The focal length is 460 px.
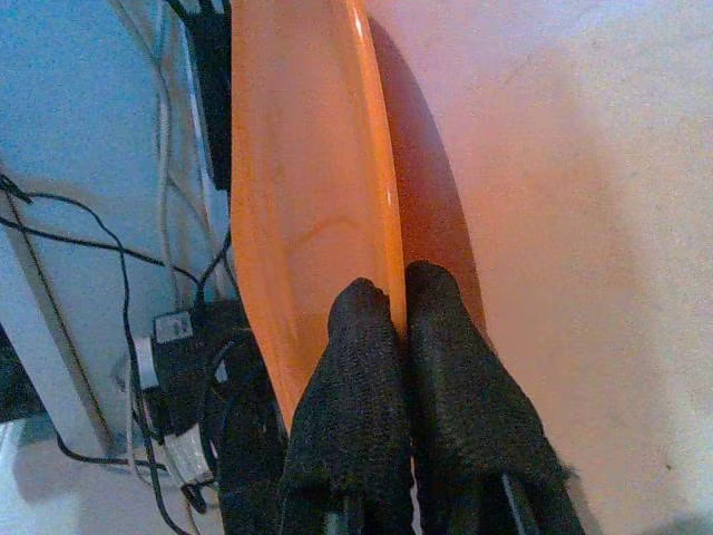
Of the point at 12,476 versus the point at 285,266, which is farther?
the point at 12,476

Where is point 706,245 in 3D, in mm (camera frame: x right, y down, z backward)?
(58, -4, -74)

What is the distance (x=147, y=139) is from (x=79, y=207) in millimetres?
93

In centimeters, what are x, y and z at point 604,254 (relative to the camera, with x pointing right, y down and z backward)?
(4.8, -0.3, -8.7)

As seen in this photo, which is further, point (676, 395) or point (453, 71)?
point (453, 71)

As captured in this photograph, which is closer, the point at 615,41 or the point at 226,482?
the point at 615,41

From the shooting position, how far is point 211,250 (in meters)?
0.462

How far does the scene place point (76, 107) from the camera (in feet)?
1.176

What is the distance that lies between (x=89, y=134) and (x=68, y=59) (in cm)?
5.8

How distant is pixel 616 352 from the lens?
3.47 inches

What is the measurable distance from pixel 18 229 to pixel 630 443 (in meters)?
0.460

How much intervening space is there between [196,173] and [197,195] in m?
0.023

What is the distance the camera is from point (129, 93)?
1.190ft

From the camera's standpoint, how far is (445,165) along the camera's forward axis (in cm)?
11.2

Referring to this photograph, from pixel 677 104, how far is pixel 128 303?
1.663ft

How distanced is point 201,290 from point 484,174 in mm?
411

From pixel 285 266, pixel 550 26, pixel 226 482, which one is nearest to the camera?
pixel 550 26

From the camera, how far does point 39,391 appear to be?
47.4cm

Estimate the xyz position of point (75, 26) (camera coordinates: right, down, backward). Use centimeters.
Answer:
(-21.2, -18.0, -32.8)

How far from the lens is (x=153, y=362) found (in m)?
0.425

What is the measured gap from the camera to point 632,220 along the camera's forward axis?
0.083 m

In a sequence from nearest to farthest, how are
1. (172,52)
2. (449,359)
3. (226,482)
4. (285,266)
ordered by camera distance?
(449,359) → (285,266) → (226,482) → (172,52)

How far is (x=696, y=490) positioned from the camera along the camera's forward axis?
0.266 ft
